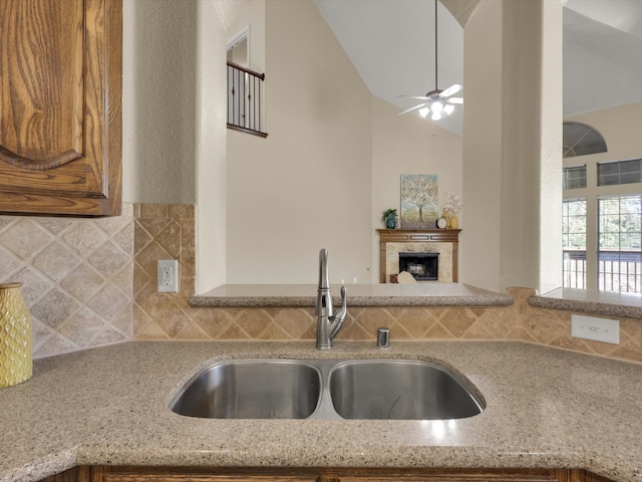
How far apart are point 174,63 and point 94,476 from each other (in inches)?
50.8

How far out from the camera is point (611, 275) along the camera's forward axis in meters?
5.31

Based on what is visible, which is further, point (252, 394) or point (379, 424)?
point (252, 394)

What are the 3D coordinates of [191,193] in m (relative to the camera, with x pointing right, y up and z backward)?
(-0.48, 0.18, -1.32)

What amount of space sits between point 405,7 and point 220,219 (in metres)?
4.22

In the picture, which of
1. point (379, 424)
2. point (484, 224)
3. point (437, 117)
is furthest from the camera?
point (437, 117)

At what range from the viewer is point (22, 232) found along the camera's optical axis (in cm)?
109

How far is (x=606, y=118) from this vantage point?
523 cm

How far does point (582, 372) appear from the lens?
1.02 metres

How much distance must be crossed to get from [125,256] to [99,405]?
61 centimetres

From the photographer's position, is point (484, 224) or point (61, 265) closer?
point (61, 265)

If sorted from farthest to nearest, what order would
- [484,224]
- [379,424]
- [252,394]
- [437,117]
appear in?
[437,117] > [484,224] > [252,394] > [379,424]

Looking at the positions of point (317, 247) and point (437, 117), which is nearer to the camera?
point (437, 117)

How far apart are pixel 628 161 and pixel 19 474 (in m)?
6.87

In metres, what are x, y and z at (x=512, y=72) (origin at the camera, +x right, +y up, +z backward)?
(0.73, 0.64, -1.36)

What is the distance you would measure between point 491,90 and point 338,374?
4.00ft

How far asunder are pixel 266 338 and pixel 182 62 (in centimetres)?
107

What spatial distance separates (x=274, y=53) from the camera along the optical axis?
4941 millimetres

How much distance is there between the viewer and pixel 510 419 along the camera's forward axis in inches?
29.9

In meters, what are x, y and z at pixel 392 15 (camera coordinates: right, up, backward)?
(0.94, 2.97, -4.68)

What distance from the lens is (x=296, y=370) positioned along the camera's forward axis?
1164 mm

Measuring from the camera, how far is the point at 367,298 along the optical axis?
1.31 m

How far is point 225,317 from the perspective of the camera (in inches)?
51.7
